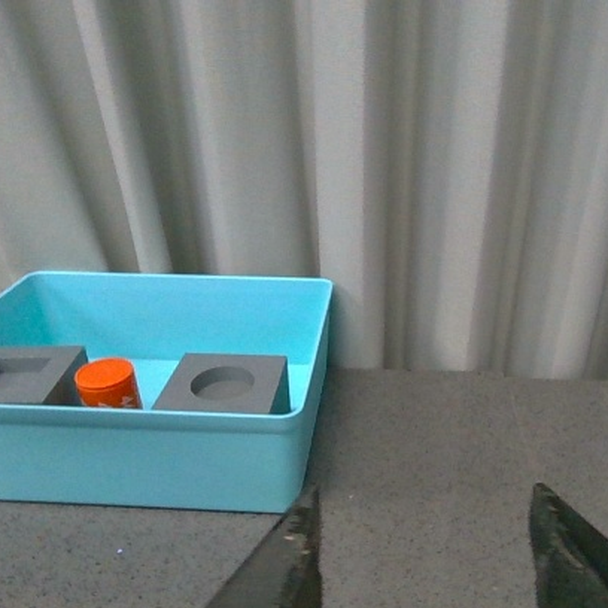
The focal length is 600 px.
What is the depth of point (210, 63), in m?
0.503
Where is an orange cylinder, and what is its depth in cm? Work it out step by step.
Pixel: (106, 383)
Edges: (75, 382), (136, 382)
Size in pixels = 136 - 75 = 61 px
Actual size ≈ 4.6 cm
Distance from the camera = focal length * actual size / size in pixels = 600 * 4.6 / 61 = 45.2 cm
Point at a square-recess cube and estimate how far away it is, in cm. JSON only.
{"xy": [0, 376], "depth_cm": 50.0}
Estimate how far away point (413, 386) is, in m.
0.615
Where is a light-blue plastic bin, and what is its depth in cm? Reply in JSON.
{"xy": [27, 453], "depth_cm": 43.0}
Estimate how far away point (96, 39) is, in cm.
48.7
